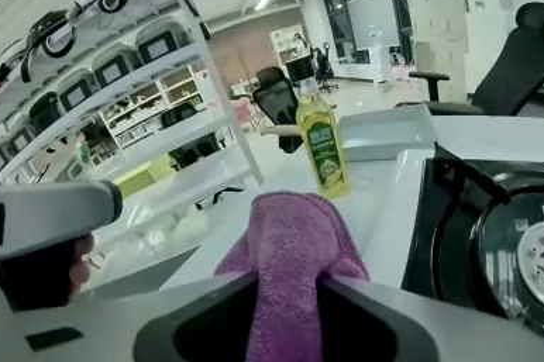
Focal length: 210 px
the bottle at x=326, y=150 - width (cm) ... 4.7
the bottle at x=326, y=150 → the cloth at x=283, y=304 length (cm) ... 22.6
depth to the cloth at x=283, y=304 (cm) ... 7.9
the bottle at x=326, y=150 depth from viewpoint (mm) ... 284
